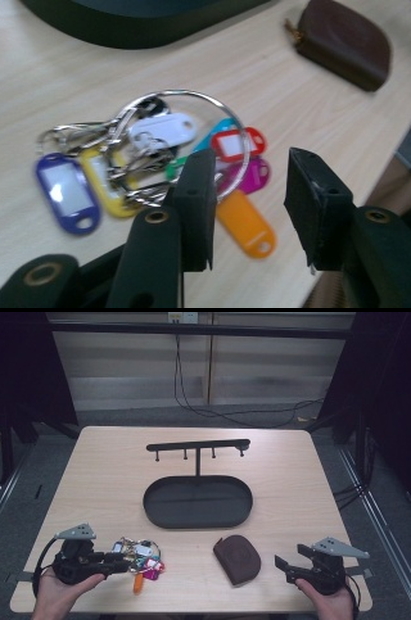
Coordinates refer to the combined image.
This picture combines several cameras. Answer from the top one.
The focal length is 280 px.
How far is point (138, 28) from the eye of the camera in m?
0.195

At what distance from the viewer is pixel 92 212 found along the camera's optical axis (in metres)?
0.152

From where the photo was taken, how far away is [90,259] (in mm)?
146

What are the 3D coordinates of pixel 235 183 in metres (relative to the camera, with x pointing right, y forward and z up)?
(0.019, 0.175, -0.019)

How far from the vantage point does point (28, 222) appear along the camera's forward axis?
0.145 metres

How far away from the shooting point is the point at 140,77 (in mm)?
203

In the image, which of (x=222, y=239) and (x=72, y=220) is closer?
(x=72, y=220)

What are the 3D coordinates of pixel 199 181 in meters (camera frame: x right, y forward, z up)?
(-0.002, 0.082, -0.008)

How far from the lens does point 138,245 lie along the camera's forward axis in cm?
6.2

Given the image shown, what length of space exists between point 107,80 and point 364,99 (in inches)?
9.71

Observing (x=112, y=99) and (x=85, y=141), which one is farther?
(x=112, y=99)

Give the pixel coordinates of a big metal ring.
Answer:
(146, 154)

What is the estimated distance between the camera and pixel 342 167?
0.227 m

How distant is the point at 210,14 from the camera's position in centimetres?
23.3

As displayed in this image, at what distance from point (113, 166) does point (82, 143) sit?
0.023 meters

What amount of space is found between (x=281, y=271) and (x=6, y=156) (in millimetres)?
172

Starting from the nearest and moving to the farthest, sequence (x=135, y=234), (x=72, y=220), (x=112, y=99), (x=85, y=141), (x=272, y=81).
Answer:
(x=135, y=234) < (x=72, y=220) < (x=85, y=141) < (x=112, y=99) < (x=272, y=81)

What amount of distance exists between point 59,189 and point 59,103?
0.058 m
